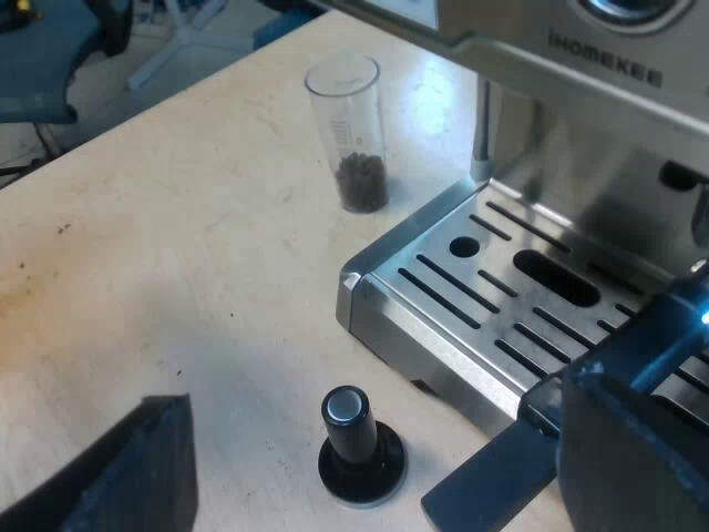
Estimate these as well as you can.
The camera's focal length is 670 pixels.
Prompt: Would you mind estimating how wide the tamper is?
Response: 1.8 inches

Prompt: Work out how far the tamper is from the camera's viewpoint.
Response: 14.0 inches

